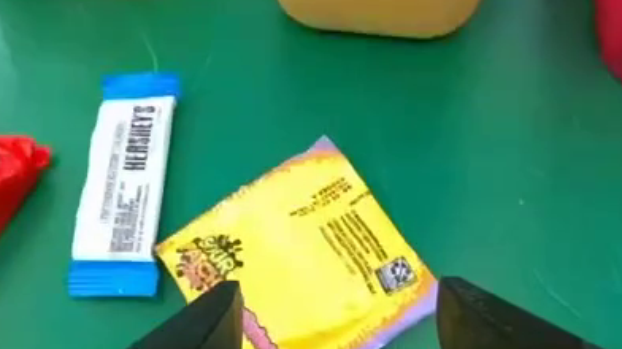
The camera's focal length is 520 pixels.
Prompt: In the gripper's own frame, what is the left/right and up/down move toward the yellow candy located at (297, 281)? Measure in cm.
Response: Move 0.8 centimetres left and 2.4 centimetres down.

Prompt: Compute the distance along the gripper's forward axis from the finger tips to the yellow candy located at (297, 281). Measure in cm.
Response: Around 5.9 centimetres to go.

